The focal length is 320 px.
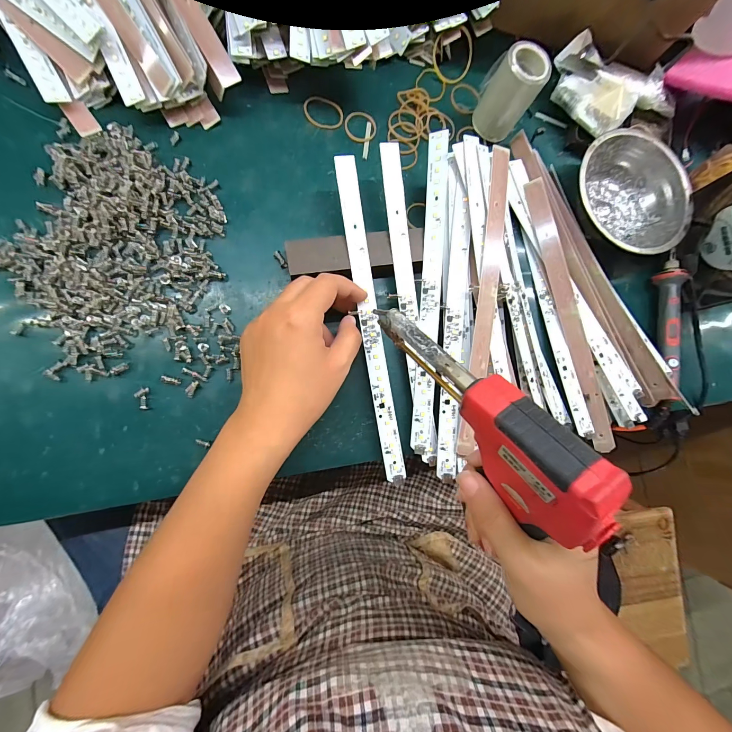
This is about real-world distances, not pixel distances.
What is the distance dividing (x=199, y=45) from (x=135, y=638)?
0.43 m

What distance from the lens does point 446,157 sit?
284mm

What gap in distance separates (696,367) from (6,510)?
0.65 m

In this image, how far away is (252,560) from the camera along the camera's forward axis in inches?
13.85

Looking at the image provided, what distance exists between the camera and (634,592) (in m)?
0.56

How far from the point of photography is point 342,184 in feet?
0.90

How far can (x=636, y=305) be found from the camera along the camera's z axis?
1.167 feet

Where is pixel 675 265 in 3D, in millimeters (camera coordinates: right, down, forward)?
(329, -107, 337)

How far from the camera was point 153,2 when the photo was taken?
245 mm

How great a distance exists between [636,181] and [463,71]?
0.738 feet

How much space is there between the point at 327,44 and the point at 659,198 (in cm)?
36.9

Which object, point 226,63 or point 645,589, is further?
point 645,589

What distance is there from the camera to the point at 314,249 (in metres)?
0.28

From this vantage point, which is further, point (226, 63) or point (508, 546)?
point (226, 63)

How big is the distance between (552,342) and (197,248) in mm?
347

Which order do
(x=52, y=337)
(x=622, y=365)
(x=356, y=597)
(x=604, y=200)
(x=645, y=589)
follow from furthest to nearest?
(x=645, y=589) > (x=604, y=200) > (x=622, y=365) > (x=356, y=597) > (x=52, y=337)

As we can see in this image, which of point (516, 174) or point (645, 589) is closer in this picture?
point (516, 174)

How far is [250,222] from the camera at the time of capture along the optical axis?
0.946 feet

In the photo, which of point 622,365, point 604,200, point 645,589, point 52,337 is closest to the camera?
point 52,337

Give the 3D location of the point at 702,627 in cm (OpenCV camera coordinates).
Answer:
(129.5, 100.7, 122.0)

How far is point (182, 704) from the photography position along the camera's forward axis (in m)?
0.21

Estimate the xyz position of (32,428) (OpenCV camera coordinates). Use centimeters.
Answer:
(-25.7, 4.8, 24.4)

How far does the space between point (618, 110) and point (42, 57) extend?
0.52 metres
